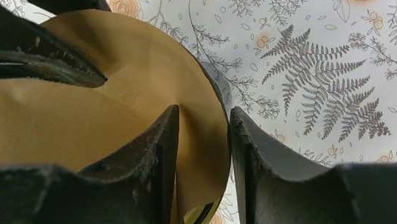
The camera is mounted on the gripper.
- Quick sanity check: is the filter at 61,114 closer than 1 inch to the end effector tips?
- no
